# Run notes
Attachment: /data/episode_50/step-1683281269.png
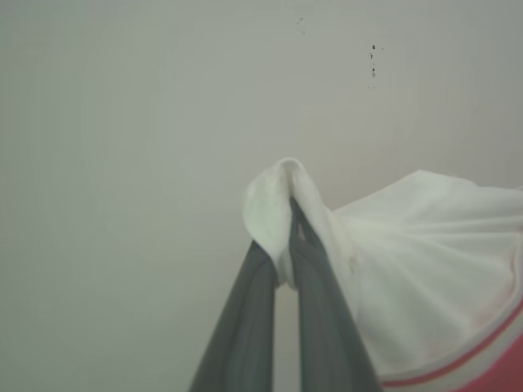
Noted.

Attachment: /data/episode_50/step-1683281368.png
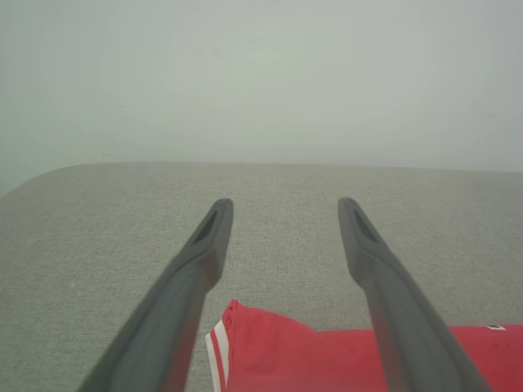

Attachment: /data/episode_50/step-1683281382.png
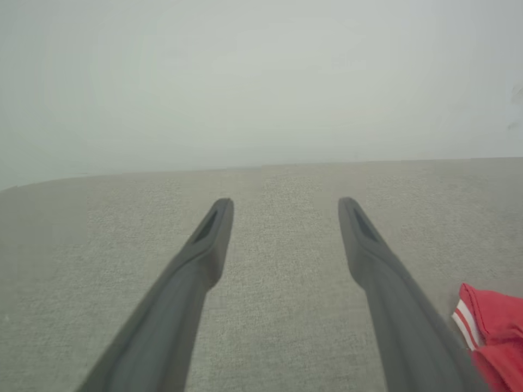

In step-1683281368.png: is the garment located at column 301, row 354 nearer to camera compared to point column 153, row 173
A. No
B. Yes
B. Yes
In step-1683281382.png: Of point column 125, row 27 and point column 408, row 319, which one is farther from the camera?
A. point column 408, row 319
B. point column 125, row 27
B. point column 125, row 27
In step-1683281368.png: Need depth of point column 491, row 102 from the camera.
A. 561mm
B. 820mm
A. 561mm
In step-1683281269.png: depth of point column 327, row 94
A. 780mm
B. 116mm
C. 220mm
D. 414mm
D. 414mm
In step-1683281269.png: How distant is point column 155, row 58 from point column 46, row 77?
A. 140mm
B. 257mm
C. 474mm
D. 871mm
A. 140mm
